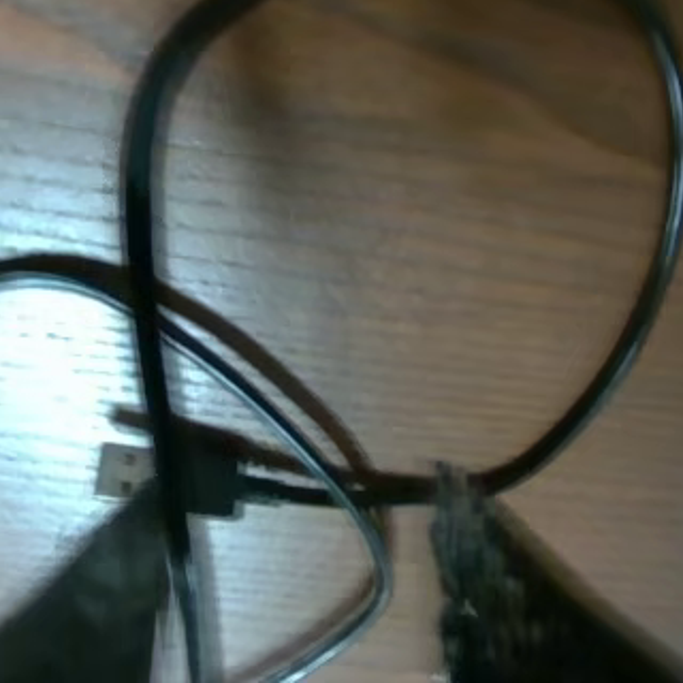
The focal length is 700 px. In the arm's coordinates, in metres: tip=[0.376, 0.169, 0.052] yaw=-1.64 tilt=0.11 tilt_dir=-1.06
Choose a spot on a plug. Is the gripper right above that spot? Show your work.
Plug: at (126, 459)
Spot straight below the gripper: (258, 352)
Offset right in the image ≈ -0.031 m
Offset up in the image ≈ -0.028 m
Image right, in the arm's axes = (cos(yaw), sin(yaw)) = (cos(-1.64), sin(-1.64)) = (-0.069, -0.998)
Image up, in the arm's axes = (-sin(yaw), cos(yaw)) = (0.998, -0.069)
Move = offset right · image right + offset up · image up = -0.031 · (-0.069, -0.998) + (-0.028) · (0.998, -0.069) = (-0.026, 0.033) m
New position = tip + move = (0.376, 0.169) + (-0.026, 0.033) = (0.350, 0.202) m
Length of the move = √((-0.026)² + 0.033²) = 0.042 m
Lined up (within 0.02 m)? 0.042 ≥ 0.02, so no
